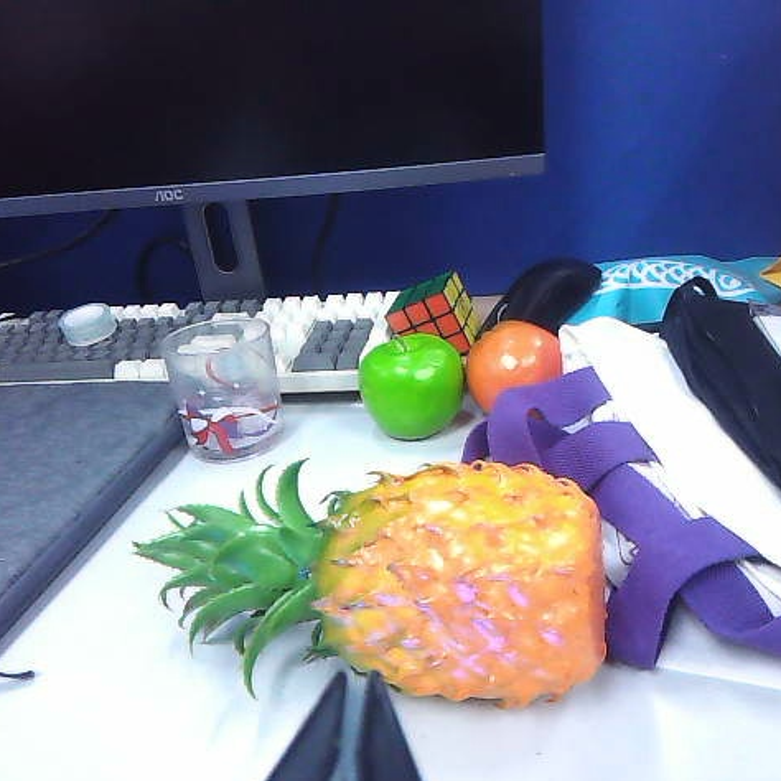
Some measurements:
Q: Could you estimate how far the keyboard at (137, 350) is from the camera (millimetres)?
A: 685 millimetres
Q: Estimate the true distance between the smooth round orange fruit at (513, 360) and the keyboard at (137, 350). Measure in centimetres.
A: 35.9 centimetres
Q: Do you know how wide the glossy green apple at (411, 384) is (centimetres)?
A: 7.8 centimetres
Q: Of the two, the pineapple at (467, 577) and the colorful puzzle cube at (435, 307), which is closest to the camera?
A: The pineapple
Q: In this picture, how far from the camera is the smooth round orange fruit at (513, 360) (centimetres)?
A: 53.3 centimetres
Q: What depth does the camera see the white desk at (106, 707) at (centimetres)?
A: 35.2 centimetres
